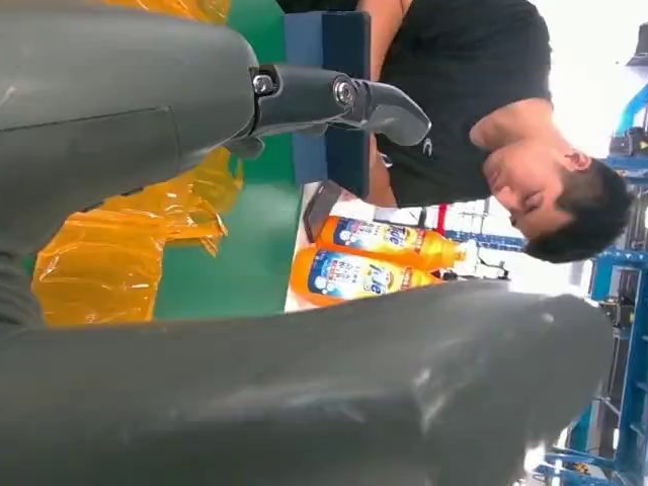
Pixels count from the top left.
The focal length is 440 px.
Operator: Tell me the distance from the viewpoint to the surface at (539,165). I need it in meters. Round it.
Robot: 0.73 m
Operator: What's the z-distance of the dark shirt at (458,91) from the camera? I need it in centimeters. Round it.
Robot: 74 cm
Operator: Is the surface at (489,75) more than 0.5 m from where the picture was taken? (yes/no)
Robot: yes
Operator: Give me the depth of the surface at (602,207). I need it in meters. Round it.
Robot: 0.71 m
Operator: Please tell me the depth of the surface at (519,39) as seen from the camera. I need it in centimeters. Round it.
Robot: 69 cm
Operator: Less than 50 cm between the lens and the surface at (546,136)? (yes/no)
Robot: no
